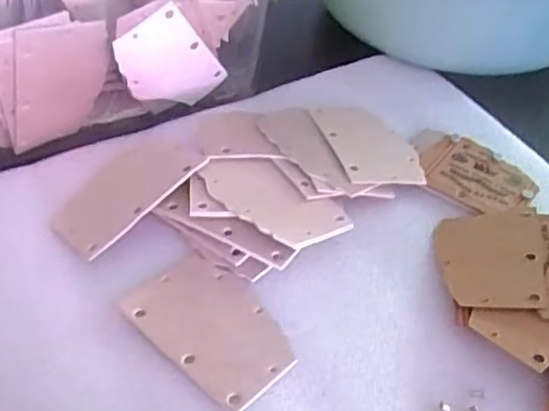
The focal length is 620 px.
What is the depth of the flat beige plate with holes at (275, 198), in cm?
34.1
